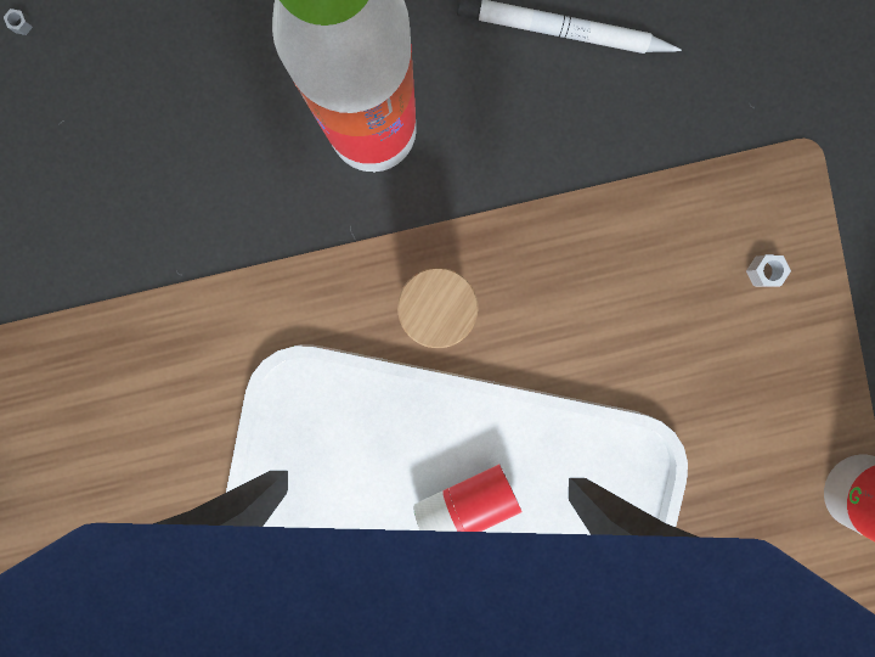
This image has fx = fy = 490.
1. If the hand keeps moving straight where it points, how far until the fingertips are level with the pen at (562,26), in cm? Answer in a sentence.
Depth-wise, along the approach, the pen at (562,26) lies in front of the fingers by 10.8 cm.
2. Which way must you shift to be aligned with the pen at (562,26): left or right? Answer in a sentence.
To bring the tool in line with the pen at (562,26), nudge it right.
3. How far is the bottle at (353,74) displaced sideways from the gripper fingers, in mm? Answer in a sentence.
Seen from the wrist camera, the bottle at (353,74) is offset from the fingertips by 25 mm left.
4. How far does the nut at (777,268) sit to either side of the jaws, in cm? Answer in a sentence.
The side offset from the fingertips to the nut at (777,268) works out to 18.6 cm right.
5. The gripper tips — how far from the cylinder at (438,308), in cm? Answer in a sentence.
The gap between the jaw tips and the cylinder at (438,308) is about 7.6 cm.
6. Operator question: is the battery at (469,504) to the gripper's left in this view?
No
